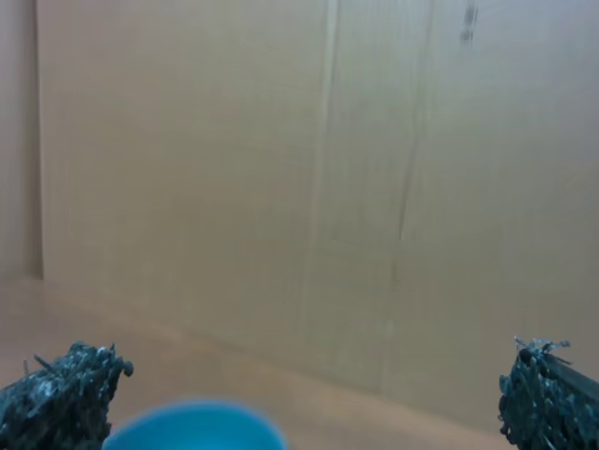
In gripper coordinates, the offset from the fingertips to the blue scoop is 0.121 m to the left, 0.280 m down and 0.210 m forward.
